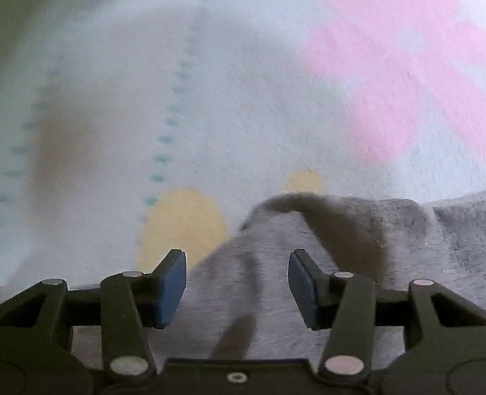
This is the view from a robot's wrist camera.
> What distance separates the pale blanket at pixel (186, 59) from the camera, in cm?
32 centimeters
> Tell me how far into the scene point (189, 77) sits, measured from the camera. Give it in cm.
31 centimeters
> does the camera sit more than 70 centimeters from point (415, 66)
no
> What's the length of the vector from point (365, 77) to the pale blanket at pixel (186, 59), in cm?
17 centimeters
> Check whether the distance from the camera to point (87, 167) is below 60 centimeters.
yes
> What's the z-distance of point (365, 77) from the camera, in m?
0.30 meters
